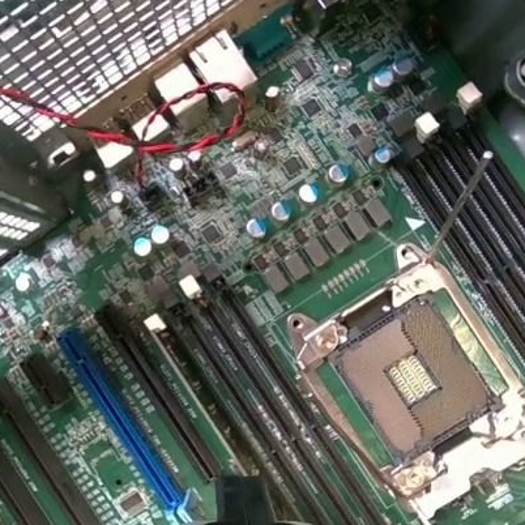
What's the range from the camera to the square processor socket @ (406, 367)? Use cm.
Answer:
22.3 centimeters.
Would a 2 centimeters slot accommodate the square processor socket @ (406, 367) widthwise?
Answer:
No.
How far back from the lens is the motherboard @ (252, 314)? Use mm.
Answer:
About 228 millimeters.
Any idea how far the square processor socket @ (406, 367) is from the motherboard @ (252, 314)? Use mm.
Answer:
~71 millimeters
